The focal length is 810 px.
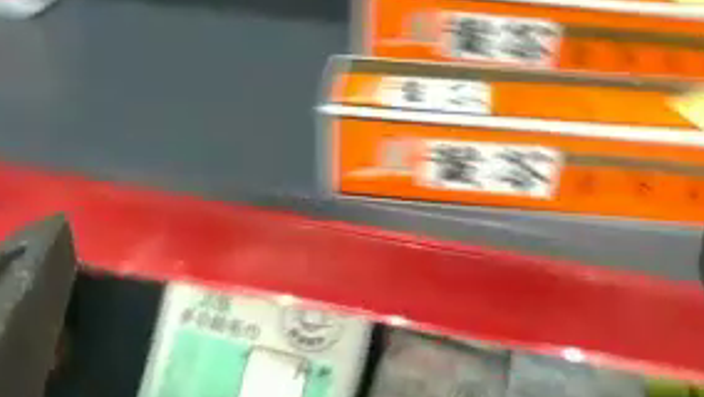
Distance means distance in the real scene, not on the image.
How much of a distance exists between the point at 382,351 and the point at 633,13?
44.8 cm

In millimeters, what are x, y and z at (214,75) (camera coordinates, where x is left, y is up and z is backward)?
(67, 58, -399)

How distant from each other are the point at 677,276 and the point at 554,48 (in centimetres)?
12.4

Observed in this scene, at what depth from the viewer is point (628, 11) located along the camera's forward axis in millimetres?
361

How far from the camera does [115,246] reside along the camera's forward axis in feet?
1.160

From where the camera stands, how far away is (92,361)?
77.4 centimetres

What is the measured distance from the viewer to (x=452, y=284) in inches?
12.54

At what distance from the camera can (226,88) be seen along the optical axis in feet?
1.278

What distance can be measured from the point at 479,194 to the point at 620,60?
0.107 m

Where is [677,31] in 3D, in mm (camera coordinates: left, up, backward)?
(-138, 70, -362)

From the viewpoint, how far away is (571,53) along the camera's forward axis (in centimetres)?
37.6

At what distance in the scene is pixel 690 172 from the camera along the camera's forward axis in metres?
0.303

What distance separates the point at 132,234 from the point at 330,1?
0.182m

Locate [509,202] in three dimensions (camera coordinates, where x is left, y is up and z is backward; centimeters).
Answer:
(-6.0, -0.2, -32.1)

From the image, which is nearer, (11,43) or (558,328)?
(558,328)

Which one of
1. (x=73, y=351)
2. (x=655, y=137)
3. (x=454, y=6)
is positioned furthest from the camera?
(x=73, y=351)

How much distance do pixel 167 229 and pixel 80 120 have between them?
0.234 ft

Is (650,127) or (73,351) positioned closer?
(650,127)

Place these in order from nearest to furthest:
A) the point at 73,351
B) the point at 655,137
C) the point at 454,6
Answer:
the point at 655,137
the point at 454,6
the point at 73,351

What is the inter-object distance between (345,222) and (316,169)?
0.031 m

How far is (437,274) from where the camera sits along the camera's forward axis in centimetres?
31.9

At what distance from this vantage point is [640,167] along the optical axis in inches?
11.96

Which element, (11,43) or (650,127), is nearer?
(650,127)
